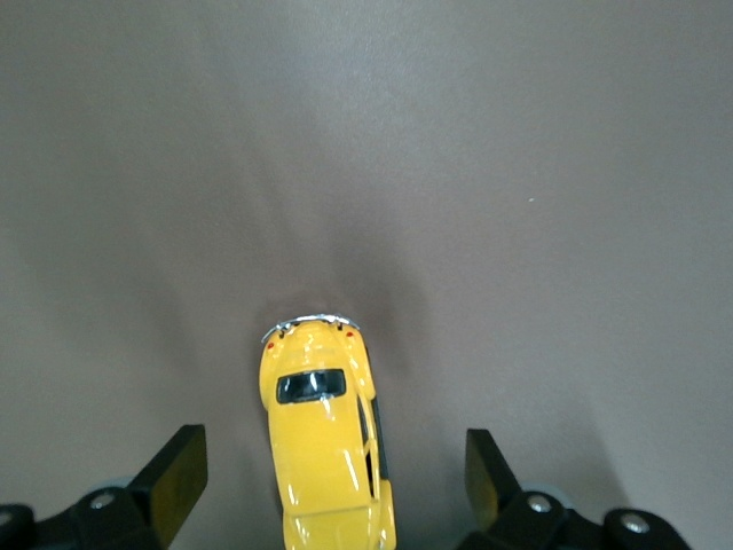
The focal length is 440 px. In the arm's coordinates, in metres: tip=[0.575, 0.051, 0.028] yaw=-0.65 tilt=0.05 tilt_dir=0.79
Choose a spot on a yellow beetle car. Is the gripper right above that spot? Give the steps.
Yellow beetle car: at (324, 442)
Spot straight below the gripper: (340, 434)
Error right in the image ≈ -0.005 m
Error up in the image ≈ -0.003 m
Image right, in the arm's axes = (cos(yaw), sin(yaw)) = (cos(-0.65), sin(-0.65)) = (0.796, -0.605)
Image up, in the arm's axes = (-sin(yaw), cos(yaw)) = (0.605, 0.796)
Move = error right * image right + error up * image up = -0.005 * (0.796, -0.605) + (-0.003) * (0.605, 0.796) = (-0.006, 0.001) m
Goal = tip + move = (0.575, 0.051) + (-0.006, 0.001) = (0.569, 0.052) m
Distance to move = sqrt((-0.006)^2 + 0.001^2) = 0.006 m
Lined up (within 0.02 m)? 0.006 < 0.02, so yes
